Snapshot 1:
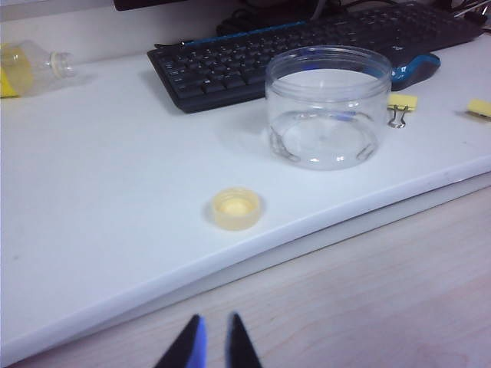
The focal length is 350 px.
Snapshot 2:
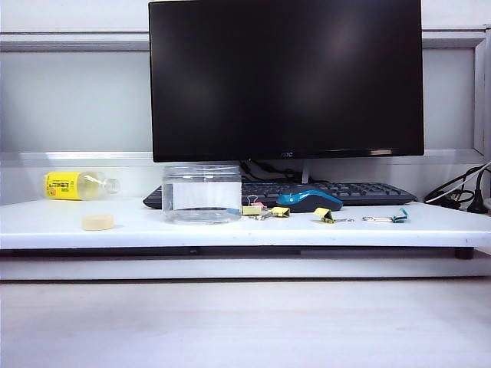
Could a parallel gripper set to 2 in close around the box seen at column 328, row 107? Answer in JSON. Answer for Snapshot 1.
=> {"value": false}
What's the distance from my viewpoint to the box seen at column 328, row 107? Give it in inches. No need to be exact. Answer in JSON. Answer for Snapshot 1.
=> {"value_in": 10}
